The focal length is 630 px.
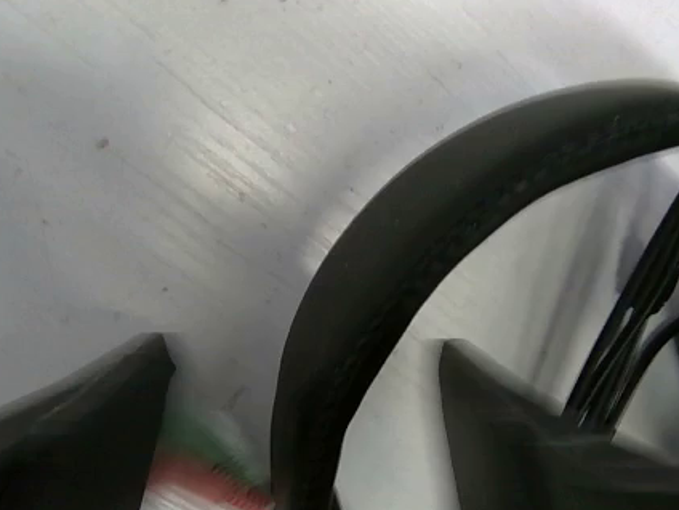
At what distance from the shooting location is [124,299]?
0.146 metres

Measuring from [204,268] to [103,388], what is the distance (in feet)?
0.163

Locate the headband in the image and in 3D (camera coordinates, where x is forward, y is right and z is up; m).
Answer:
(463,164), at (0.136, 0.027, 0.019)

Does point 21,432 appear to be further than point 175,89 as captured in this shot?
No

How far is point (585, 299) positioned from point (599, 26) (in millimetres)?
77

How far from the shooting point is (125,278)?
5.75 inches

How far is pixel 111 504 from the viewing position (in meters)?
0.108

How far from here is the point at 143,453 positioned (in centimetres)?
12.6

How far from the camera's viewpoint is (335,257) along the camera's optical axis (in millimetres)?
151

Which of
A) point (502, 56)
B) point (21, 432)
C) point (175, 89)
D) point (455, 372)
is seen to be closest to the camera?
point (21, 432)

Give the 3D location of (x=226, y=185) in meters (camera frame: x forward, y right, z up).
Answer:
(0.151, -0.027, 0.017)

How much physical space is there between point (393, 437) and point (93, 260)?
0.093 m

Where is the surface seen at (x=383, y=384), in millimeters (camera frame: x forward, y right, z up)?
(172, 12, -35)

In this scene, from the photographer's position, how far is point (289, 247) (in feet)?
0.518

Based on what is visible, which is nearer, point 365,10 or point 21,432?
point 21,432

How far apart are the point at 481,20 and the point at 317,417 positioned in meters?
0.110

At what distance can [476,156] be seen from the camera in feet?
0.447

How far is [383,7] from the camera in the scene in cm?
15.8
